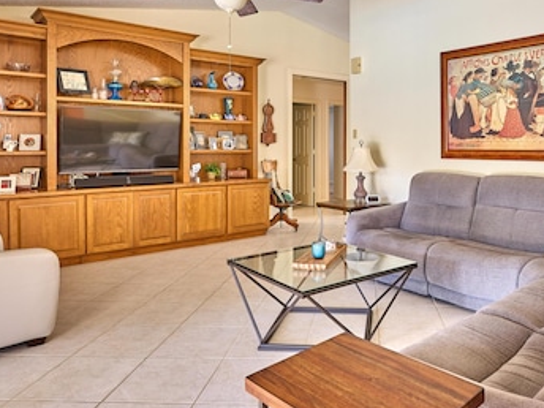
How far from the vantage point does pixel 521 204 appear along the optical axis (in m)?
3.02

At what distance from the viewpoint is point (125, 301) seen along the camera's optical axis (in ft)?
11.6

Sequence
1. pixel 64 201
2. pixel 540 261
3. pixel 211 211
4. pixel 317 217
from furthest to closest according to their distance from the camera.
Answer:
pixel 317 217, pixel 211 211, pixel 64 201, pixel 540 261

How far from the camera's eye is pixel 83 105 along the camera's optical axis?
15.1 ft

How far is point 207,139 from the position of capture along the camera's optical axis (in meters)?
5.68

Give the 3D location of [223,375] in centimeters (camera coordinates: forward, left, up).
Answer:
(240, 21, -81)

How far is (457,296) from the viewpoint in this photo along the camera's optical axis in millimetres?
2985

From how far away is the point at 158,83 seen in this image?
16.3 feet

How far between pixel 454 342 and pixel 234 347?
134cm

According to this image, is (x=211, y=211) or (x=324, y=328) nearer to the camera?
(x=324, y=328)

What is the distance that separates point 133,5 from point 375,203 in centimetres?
322

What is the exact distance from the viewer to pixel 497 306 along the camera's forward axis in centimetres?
204

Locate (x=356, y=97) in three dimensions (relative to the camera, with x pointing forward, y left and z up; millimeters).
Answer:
(4665, -911, 1145)

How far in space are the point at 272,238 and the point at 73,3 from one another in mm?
3232

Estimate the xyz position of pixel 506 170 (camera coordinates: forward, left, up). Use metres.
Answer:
(3.41, -1.88, 0.27)

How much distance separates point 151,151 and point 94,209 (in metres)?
0.84

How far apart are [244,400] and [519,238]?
2.06m

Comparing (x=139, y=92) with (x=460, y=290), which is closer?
(x=460, y=290)

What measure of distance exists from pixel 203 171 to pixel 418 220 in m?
2.88

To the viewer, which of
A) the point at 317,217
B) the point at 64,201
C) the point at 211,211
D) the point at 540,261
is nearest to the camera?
the point at 540,261

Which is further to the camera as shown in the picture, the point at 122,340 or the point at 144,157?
the point at 144,157

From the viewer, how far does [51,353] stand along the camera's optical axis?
9.06 feet

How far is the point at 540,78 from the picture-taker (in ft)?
10.0
